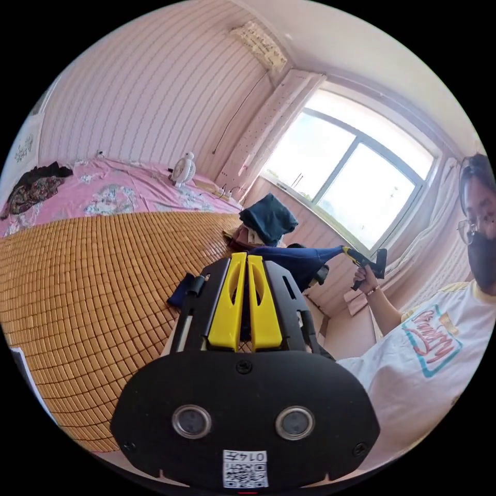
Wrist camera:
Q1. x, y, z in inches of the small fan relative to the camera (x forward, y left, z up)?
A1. (37.8, 19.6, 25.5)

